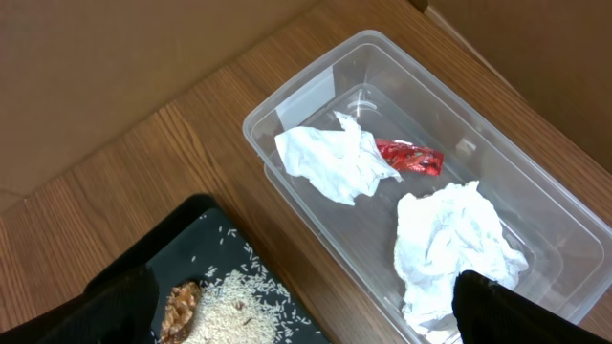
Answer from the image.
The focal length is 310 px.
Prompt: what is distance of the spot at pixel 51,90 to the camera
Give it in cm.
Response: 34.0

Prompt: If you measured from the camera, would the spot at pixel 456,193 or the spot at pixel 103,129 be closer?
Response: spot at pixel 456,193

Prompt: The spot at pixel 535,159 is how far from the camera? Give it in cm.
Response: 38.6

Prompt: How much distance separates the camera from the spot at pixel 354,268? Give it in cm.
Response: 35.1

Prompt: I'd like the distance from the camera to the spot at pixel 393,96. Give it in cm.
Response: 38.9

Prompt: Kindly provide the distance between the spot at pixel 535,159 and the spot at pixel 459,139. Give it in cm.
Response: 13.1

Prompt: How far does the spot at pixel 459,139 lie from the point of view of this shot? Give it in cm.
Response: 33.9

